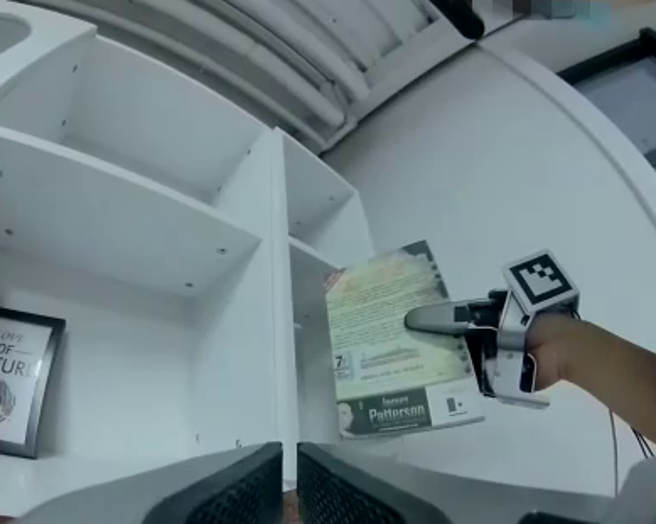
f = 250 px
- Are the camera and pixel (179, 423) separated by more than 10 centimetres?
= yep
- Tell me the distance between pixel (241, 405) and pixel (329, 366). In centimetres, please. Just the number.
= 30.6
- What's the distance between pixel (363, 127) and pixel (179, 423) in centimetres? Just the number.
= 155.2
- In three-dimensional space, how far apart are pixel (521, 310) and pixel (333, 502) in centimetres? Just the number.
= 25.4
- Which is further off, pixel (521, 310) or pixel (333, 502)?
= pixel (521, 310)
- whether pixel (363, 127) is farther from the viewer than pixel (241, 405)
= yep
